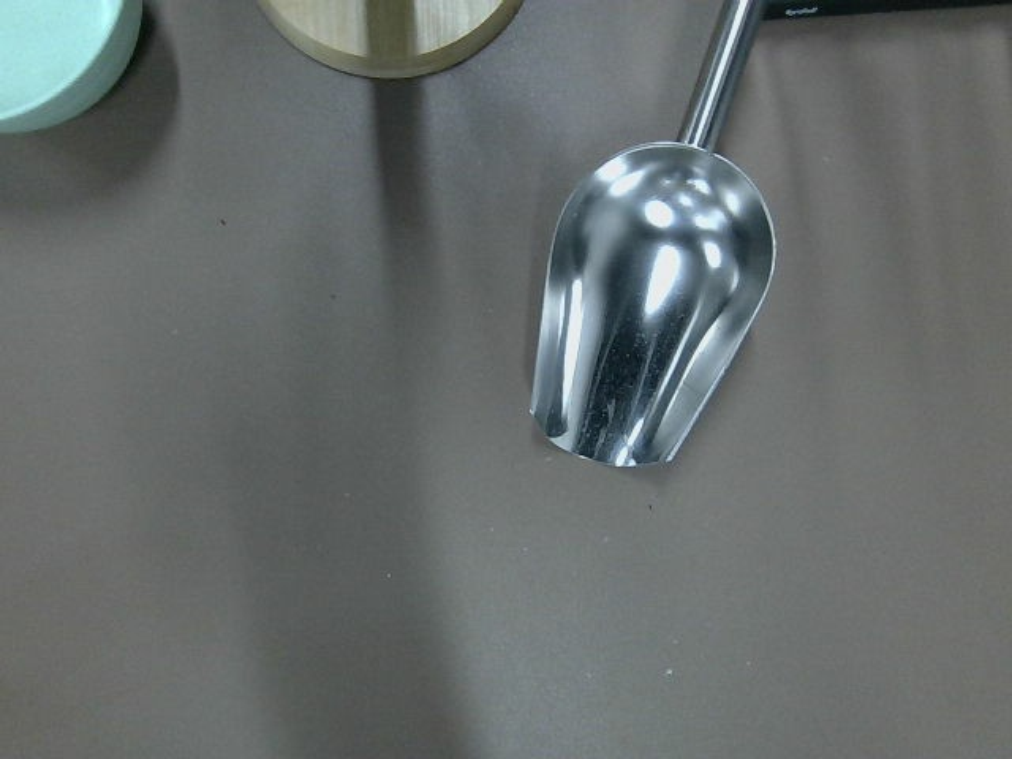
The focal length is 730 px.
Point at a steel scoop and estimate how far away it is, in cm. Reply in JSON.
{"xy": [658, 307], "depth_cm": 32.5}
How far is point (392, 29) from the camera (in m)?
0.352
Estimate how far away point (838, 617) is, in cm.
35.2
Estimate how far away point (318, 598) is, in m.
0.350
